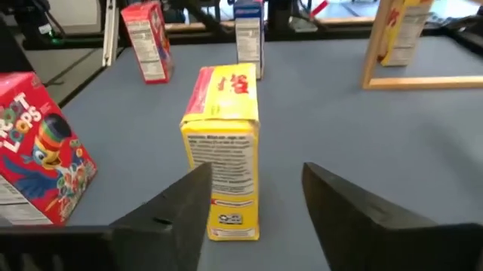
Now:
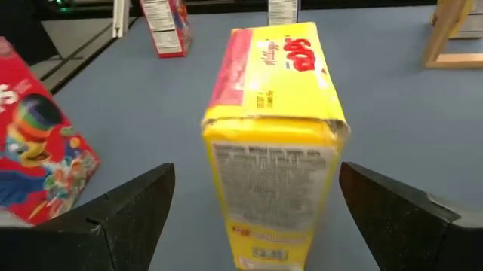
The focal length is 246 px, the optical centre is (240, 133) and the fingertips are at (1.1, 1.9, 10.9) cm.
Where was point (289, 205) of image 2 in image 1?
[235, 173]
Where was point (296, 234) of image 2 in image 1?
[245, 197]
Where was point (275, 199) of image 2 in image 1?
[226, 169]
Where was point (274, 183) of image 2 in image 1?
[224, 157]
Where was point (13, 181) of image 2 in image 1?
[36, 180]
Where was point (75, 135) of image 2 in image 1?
[80, 147]
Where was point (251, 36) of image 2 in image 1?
[212, 73]
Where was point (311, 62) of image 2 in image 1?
[245, 88]
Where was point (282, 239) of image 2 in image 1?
[237, 203]
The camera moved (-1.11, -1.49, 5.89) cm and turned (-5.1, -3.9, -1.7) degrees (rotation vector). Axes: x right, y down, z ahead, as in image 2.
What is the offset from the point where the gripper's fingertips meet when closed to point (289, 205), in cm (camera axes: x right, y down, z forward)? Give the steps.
Same point in image 1: (235, 173)
Lens distortion: small
Without the rotation = (235, 173) rotated by (5.1, 3.9, 1.7) degrees = (251, 151)
Parallax in y = 151 − 205 = -54 px
Pixels from centre = 151 − 133 = 18 px
Depth = (focal length × move down − pixels from centre × move ahead) ÷ parallax = (246 × (-1.49) − 18 × 5.89) ÷ (-54) = (-366.54 − 106.02) ÷ (-54) = -472.56 ÷ (-54) = 8.8 cm
Right of the camera = (x − centre x) × depth ÷ focal length = (289 − 240) × 8.8 ÷ 246 = 1.8 cm
Down from the camera = (y − centre y) × depth ÷ focal length = (205 − 133) × 8.8 ÷ 246 = 2.6 cm
Offset = (right, down, depth) − fingertips = (1.8, 2.6, 8.8) − (1.1, 1.9, 10.9) = (0.7, 0.7, -2.1) cm
Between the fingers? yes
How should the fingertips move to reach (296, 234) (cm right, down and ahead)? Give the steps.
Same point in image 1: (245, 197)
Lens distortion: small
Without the rotation = (245, 197) rotated by (5.1, 3.9, 1.7) degrees = (260, 175)
Parallax in y = 175 − 234 = -59 px
Pixels from centre = 175 − 133 = 42 px
Depth = (focal length × move down − pixels from centre × move ahead) ÷ parallax = (246 × (-1.49) − 42 × 5.89) ÷ (-59) = (-366.54 − 247.38) ÷ (-59) = -613.92 ÷ (-59) = 10.4 cm
Right of the camera = (x − centre x) × depth ÷ focal length = (296 − 240) × 10.4 ÷ 246 = 2.4 cm
Down from the camera = (y − centre y) × depth ÷ focal length = (234 − 133) × 10.4 ÷ 246 = 4.3 cm
Offset = (right, down, depth) − fingertips = (2.4, 4.3, 10.4) − (1.1, 1.9, 10.9) = (1.3, 2.4, -0.5) cm
Between the fingers? no
